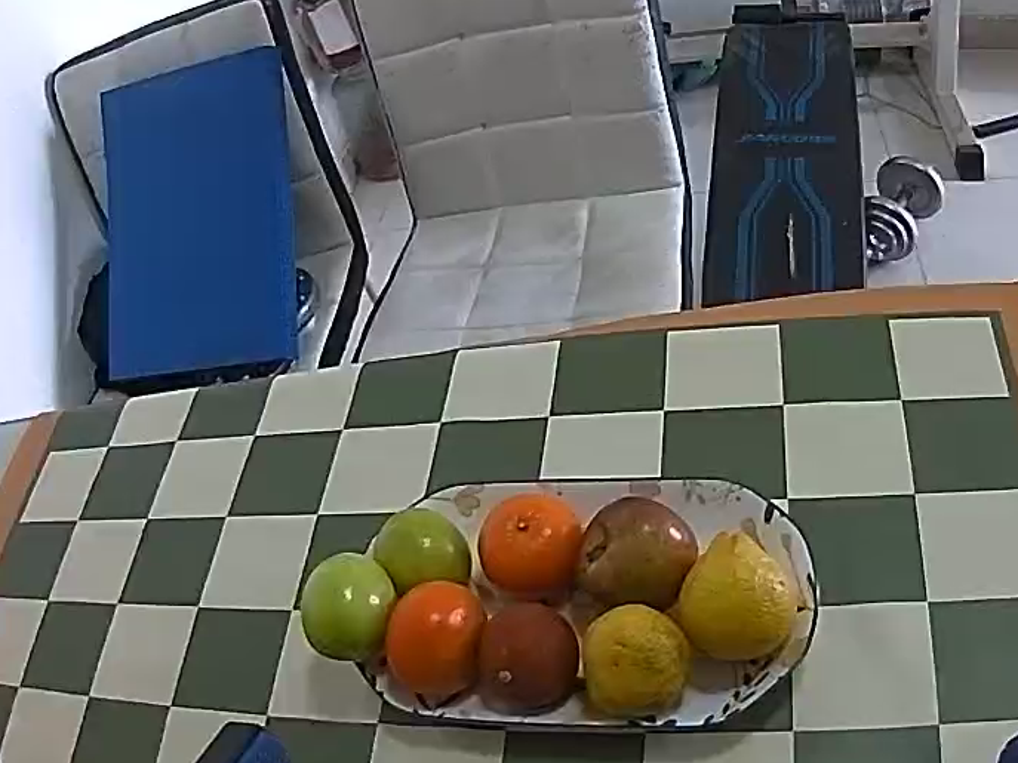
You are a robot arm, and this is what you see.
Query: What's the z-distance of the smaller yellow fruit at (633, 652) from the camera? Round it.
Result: 0.45 metres
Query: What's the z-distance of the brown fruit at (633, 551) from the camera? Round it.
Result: 0.48 metres
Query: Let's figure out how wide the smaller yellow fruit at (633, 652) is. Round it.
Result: 0.05 metres
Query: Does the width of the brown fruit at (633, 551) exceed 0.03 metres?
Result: yes
